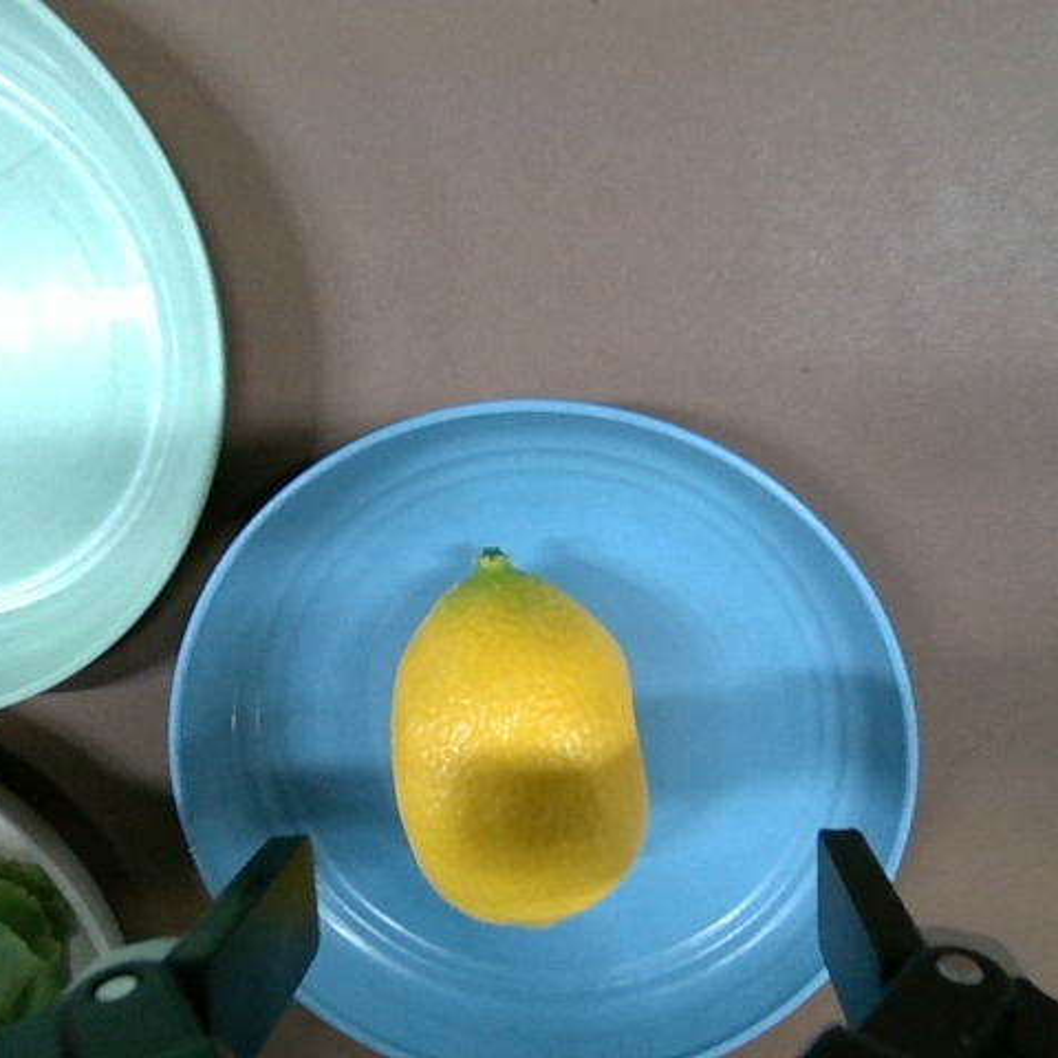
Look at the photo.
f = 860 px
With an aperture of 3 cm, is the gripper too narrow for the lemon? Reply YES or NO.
YES
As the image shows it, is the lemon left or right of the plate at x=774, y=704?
Left
